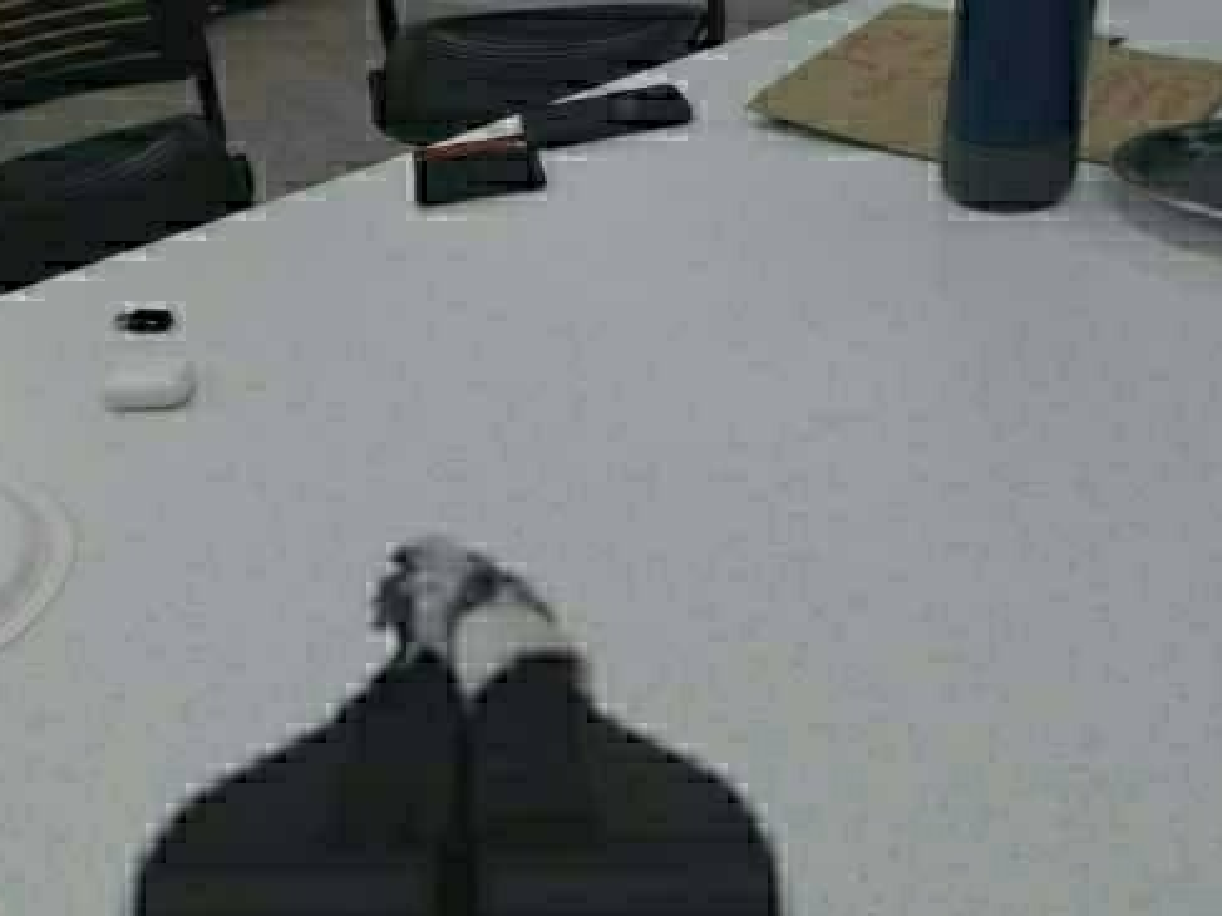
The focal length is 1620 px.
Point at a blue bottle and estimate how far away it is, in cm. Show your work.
Location: (1014, 101)
Edges: (950, 97), (1083, 108)
Apparent span = sqrt((1083 - 950)**2 + (108 - 97)**2) = 133 px
True span ~ 8.2 cm
Depth = focal length * true span / apparent span = 1620 * 8.2 / 133 = 99.9 cm
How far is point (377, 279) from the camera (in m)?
1.073
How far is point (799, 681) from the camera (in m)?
0.724
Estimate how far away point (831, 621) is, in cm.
75.4
